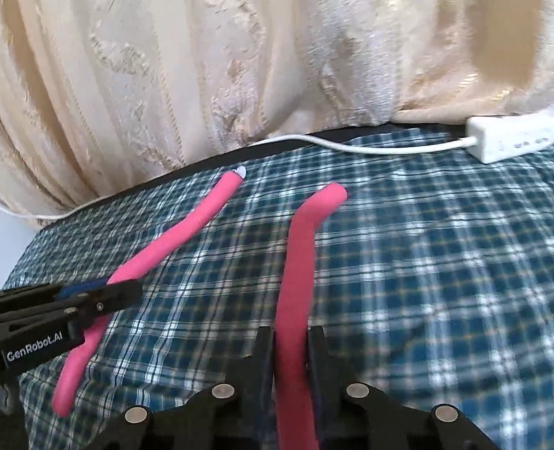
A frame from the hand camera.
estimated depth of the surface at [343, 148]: 325 millimeters
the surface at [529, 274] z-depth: 139 millimeters
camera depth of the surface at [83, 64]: 309 millimeters
